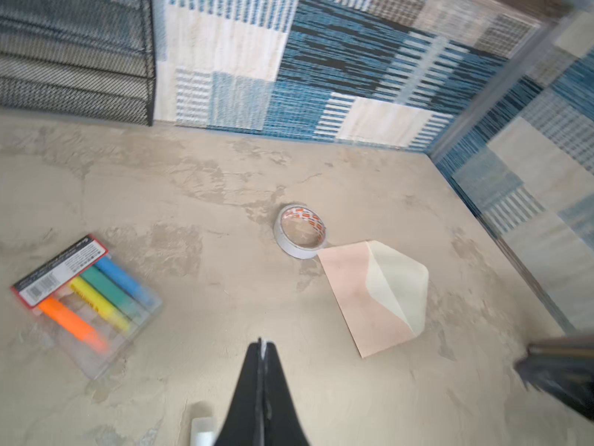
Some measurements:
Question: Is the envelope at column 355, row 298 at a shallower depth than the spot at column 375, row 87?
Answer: Yep.

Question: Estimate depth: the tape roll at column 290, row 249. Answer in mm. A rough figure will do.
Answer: Approximately 408 mm.

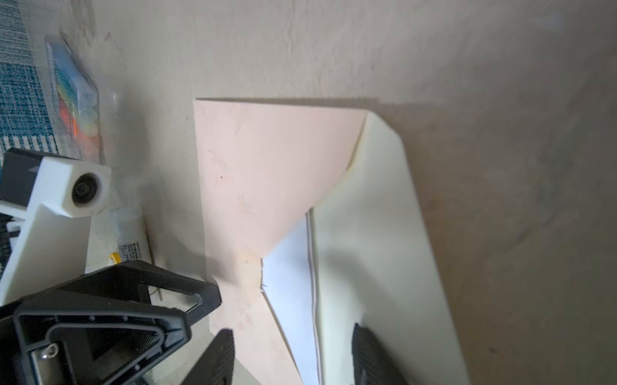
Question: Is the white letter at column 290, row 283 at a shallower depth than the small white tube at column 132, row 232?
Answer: Yep.

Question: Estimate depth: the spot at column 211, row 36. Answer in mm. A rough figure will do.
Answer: Approximately 128 mm.

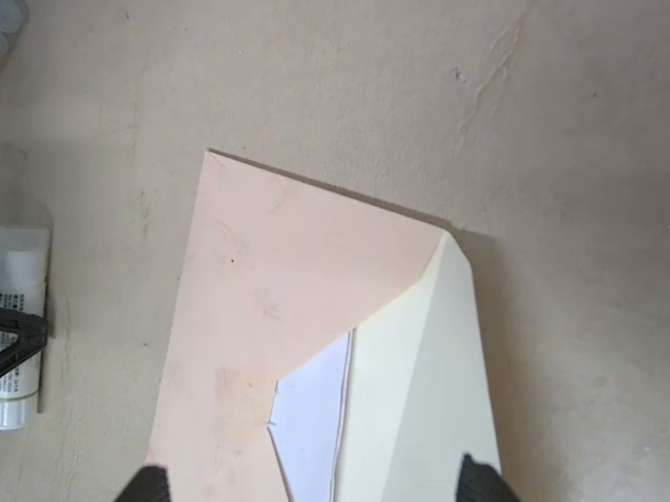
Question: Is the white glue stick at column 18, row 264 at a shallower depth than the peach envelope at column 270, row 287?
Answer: Nope.

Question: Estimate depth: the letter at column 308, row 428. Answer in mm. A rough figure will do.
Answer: Approximately 206 mm.

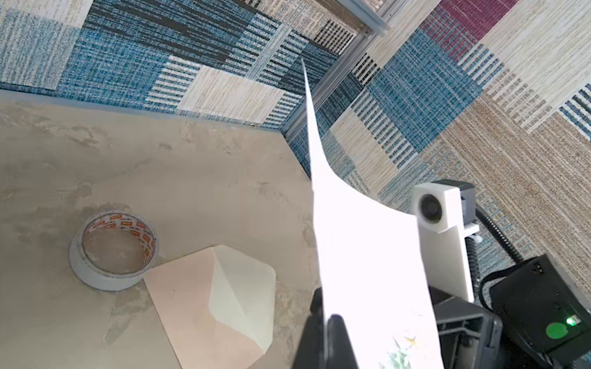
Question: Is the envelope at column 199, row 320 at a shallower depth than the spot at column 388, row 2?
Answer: Yep.

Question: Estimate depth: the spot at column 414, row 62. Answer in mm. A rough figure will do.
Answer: Approximately 774 mm.

